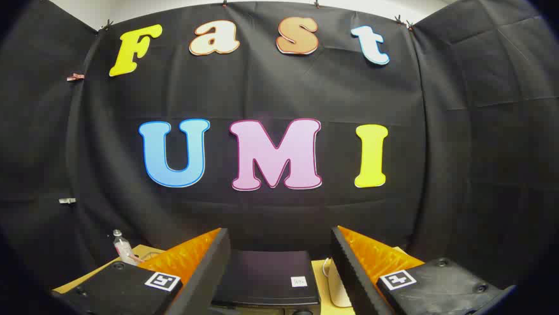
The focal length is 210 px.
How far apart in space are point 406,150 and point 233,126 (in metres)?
0.79

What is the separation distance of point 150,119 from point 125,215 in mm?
524

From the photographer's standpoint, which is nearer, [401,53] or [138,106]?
[138,106]

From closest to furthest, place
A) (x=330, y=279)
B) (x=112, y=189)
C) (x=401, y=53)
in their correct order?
(x=330, y=279) → (x=112, y=189) → (x=401, y=53)

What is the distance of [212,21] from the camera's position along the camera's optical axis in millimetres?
776

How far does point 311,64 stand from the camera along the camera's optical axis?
0.82m

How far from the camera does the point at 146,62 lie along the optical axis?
75.1 centimetres

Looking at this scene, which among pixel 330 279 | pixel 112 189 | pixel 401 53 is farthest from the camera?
pixel 401 53

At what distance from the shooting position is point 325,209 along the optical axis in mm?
807

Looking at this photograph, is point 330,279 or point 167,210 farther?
point 167,210

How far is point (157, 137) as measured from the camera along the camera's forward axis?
0.77 meters

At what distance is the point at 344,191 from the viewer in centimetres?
81.6

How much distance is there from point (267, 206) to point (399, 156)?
0.64 m

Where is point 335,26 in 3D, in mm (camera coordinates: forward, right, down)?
(835, 288, -751)

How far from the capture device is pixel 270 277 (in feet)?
1.19

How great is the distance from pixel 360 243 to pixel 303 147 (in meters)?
0.70

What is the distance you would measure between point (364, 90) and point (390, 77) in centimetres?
19.7

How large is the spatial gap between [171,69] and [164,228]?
80.2cm

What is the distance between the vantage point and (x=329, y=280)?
53.4 centimetres

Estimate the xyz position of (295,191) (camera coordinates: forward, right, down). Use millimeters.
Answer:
(801, 64, 154)

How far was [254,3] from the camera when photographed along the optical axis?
784 mm

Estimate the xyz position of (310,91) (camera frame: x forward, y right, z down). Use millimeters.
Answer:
(815, 129, -309)
